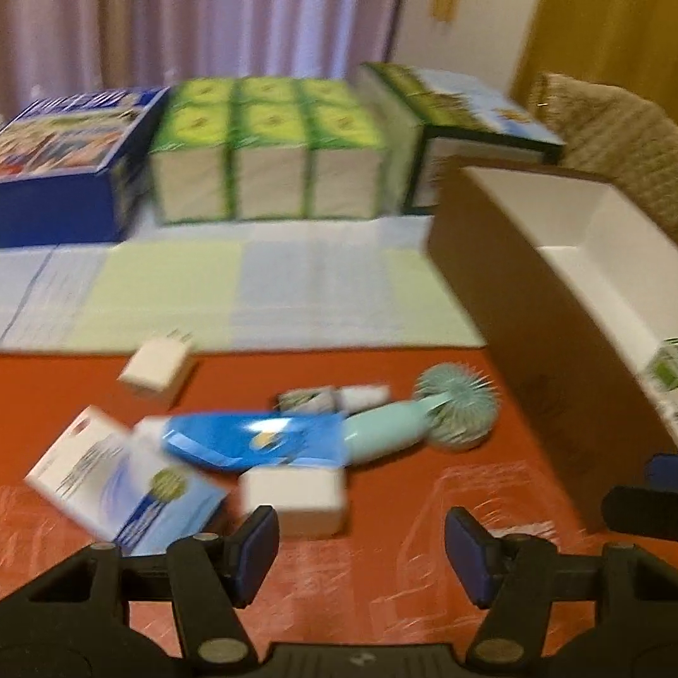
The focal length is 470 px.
[request] In a 1x2 grid whose cells are indexed by decreasing x, which cell contains the green-blue carton located at [457, 126], column 1 or column 0? Answer in JSON.
[reply] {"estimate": "column 0"}
[request] If the teal hand fan were in the middle of the frame, which direction, right or left, would the camera turn to put the white block located at [293, 496] there instead? Answer in JSON.
[reply] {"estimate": "left"}
[request] Sweeping across the image from its left edge, which of the teal hand fan or the blue packet located at [254, 435] would the gripper draw level with first? Answer in JSON.
[reply] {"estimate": "the blue packet"}
[request] From the viewpoint of someone looking back toward the camera, is the small bottle located at [332, 397] right of the white charger plug? Answer in JSON.
[reply] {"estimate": "no"}
[request] Suppose the small bottle located at [332, 397] is to be moved into the white charger plug's column of the photo. Is the needed shift toward the left? Answer in JSON.
[reply] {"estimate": "yes"}
